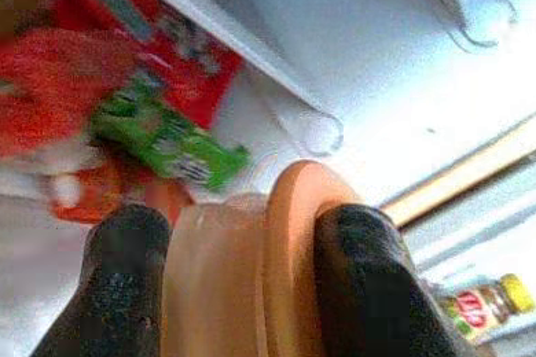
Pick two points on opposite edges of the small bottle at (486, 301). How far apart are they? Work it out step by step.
Real size ≈ 3.7 cm
Edges: (478, 286), (499, 324)
Size in the image = sqrt((499 - 478)^2 + (324 - 286)^2) = 43 px
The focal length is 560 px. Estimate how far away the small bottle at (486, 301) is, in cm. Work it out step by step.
Depth = focal length * real size / size in the image = 560 * 3.7 / 43 = 48.2 cm
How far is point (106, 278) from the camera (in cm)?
7.7
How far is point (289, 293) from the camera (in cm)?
7.5
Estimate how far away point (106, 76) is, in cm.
49.3
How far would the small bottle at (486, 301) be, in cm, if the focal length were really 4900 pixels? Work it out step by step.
Depth = focal length * real size / size in the image = 4900 * 3.7 / 43 = 421.6 cm
